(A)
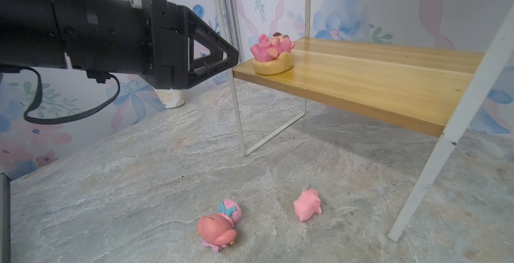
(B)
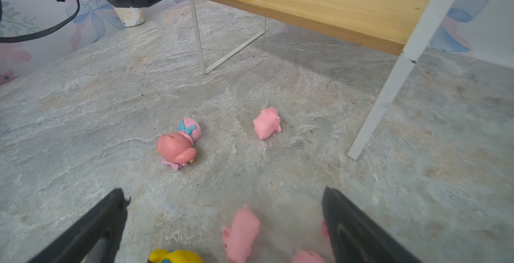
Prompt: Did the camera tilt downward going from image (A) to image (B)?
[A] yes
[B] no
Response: [A]

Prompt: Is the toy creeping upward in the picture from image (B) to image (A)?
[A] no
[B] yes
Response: [A]

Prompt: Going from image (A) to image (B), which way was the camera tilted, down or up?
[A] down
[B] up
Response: [A]

